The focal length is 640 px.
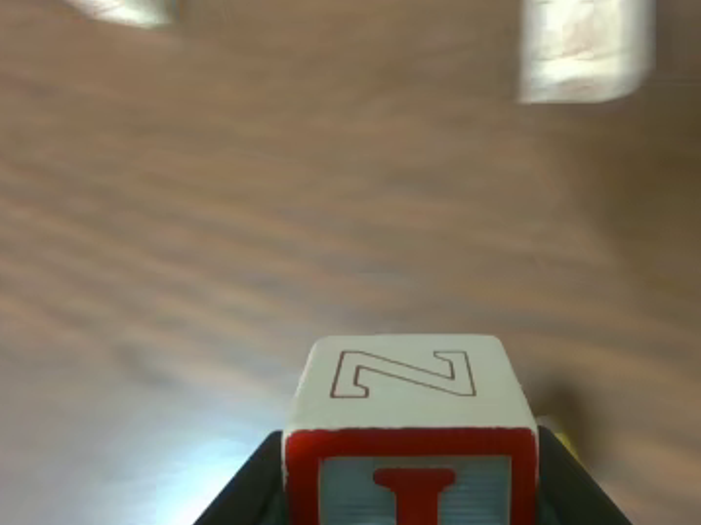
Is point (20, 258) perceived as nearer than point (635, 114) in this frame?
No

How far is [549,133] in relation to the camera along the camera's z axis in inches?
8.65

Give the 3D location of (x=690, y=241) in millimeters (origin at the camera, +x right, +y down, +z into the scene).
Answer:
(116, -7, 207)

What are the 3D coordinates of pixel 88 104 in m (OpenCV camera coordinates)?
(-0.104, -0.063, 0.259)

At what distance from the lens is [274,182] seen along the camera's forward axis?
240 mm

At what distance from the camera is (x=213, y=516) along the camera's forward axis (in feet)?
0.23

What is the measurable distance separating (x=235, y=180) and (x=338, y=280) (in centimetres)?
5.5

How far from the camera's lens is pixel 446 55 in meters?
0.23

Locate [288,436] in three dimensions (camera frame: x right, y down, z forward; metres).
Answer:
(-0.007, 0.020, 0.075)

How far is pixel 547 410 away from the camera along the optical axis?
214mm

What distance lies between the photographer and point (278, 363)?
0.773ft

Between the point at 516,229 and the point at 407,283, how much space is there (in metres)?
0.04

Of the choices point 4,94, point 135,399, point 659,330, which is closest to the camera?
point 659,330

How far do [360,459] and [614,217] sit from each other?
17.2 centimetres

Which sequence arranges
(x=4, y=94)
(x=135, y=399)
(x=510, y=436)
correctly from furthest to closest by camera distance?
1. (x=4, y=94)
2. (x=135, y=399)
3. (x=510, y=436)

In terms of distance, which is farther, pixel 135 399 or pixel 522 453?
pixel 135 399

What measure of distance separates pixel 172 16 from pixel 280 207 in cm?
9.0

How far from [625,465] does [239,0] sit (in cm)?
22.2

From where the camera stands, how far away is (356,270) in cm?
23.2

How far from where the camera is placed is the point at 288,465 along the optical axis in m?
0.07

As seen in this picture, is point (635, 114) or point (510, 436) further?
point (635, 114)

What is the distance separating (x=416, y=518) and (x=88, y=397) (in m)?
0.21

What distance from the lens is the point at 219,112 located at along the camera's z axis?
247 mm
